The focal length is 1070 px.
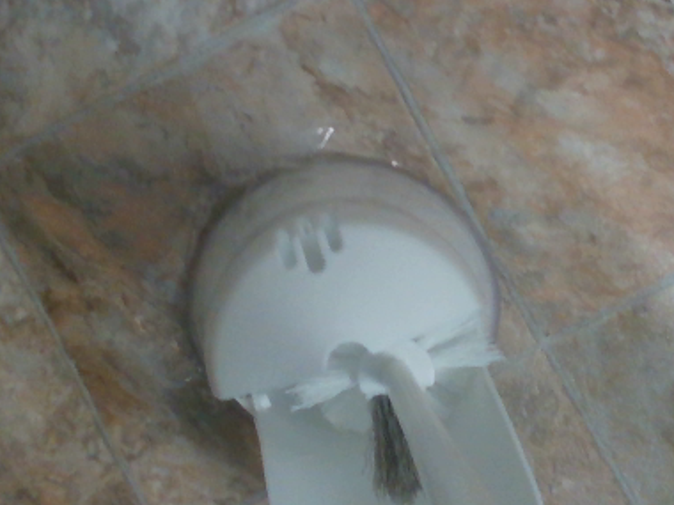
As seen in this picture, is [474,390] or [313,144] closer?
[474,390]

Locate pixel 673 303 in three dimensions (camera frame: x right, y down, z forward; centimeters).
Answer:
(15.2, 2.3, 49.4)

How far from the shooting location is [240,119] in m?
0.492

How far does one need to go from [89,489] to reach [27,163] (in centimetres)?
15.3

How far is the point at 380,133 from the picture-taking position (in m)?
0.493

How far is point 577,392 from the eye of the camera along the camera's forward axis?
49.9 centimetres

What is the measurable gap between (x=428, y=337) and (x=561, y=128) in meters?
0.200

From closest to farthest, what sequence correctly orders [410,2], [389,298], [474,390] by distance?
[389,298] → [474,390] → [410,2]

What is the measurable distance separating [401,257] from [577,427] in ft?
0.690

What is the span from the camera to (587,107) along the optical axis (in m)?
0.489

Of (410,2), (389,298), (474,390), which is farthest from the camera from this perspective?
(410,2)

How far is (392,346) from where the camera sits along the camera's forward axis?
31.1cm

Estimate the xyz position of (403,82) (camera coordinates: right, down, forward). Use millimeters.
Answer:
(30, -78, 490)

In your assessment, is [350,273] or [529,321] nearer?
[350,273]

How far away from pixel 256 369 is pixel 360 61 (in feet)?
0.697

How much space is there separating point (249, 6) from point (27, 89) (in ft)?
0.358

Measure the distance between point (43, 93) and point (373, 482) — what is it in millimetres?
237

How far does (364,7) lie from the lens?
488 mm

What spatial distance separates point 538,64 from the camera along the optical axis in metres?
0.487

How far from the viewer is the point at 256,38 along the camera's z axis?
49.0 cm

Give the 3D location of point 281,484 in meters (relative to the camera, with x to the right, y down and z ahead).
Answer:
(-0.020, 0.085, 0.395)

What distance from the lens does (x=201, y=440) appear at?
501 millimetres

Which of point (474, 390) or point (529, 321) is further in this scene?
point (529, 321)
